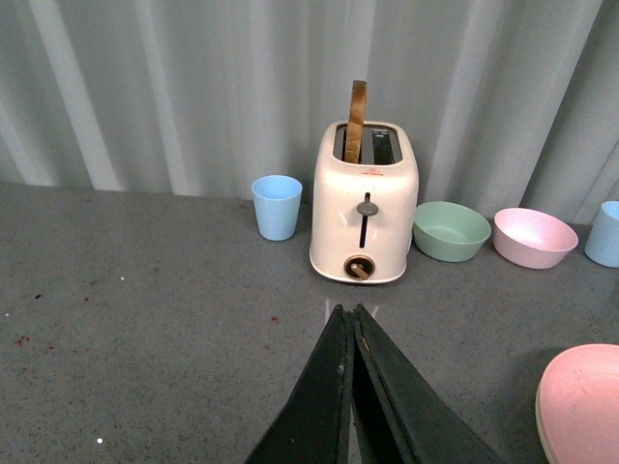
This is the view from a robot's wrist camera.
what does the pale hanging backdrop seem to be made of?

some kind of fabric

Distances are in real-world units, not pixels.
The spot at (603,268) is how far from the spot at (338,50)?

roughly 52.6 centimeters

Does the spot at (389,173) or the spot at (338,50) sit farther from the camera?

the spot at (338,50)

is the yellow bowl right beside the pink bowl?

that bowl is green, not yellow

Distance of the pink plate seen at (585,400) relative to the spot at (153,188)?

roughly 74.1 centimeters

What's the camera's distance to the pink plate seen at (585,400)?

roughly 38.6 centimeters

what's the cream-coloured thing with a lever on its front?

it's a toaster with something brown sticking out of the top.

